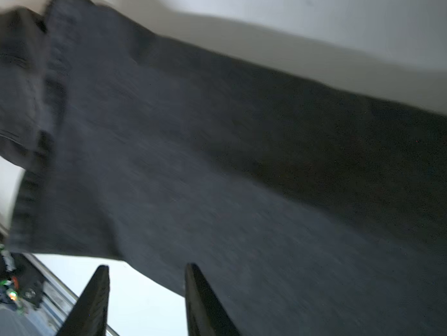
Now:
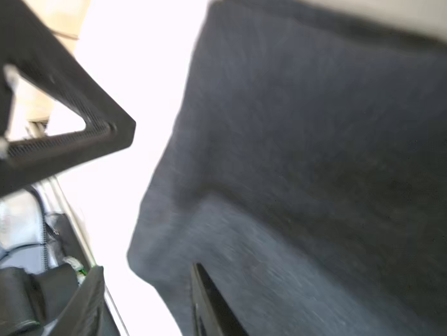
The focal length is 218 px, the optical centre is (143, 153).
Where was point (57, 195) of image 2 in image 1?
out of view
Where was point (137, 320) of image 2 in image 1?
hidden
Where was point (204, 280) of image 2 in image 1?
on the gripper
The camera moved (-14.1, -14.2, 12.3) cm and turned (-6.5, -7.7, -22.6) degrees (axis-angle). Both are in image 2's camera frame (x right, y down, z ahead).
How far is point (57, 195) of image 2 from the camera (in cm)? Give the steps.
In image 1: out of view, so can't triangulate
Depth by eye ~ 34.9 cm
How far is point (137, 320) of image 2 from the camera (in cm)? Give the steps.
In image 1: hidden, so can't triangulate
Depth by eye ~ 25.2 cm
